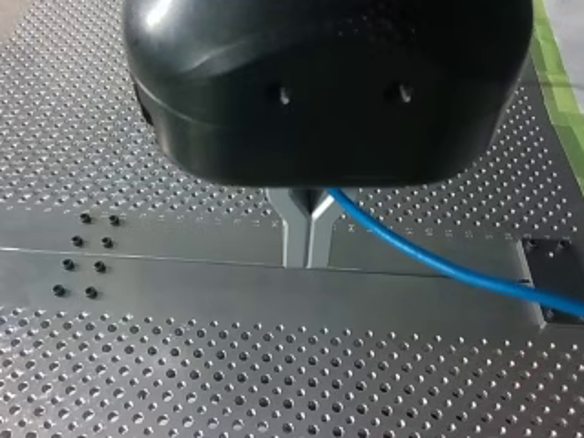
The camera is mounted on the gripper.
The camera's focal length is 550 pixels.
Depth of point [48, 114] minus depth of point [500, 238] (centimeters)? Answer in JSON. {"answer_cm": 9.4}
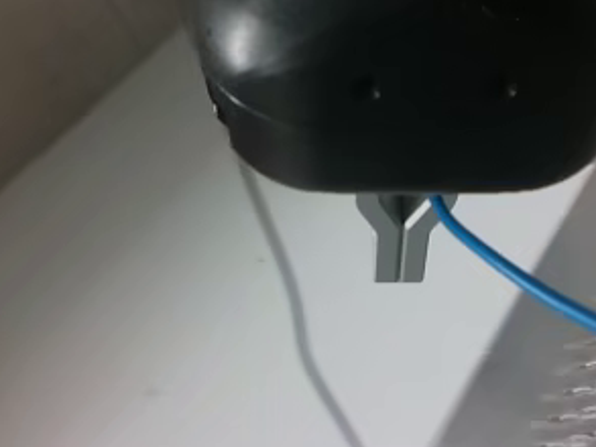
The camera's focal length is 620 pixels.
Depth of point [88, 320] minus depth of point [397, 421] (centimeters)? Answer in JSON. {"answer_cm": 53.4}
